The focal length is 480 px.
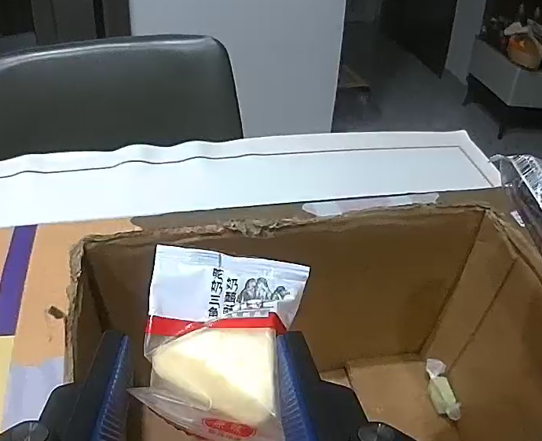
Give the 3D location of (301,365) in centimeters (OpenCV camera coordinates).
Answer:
(0.7, 3.1, 10.2)

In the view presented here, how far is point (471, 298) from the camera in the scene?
0.29 meters

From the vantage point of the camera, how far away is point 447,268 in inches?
11.47

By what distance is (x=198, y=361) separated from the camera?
115mm

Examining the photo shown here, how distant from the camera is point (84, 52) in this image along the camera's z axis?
54.3 cm

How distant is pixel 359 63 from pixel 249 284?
282.4 centimetres

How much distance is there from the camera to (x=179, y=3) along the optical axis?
45.59 inches

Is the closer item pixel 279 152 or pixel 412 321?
pixel 412 321

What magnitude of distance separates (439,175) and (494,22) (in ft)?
6.62

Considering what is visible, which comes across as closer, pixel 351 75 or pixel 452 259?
pixel 452 259

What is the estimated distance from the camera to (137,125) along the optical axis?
573mm

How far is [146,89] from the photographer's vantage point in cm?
56.6

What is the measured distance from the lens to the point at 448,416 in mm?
302

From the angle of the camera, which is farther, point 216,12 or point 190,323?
point 216,12

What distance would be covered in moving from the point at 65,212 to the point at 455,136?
1.706 ft

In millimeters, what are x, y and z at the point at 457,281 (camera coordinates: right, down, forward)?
(125, 39, 303)

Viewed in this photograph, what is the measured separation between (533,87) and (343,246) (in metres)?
2.23
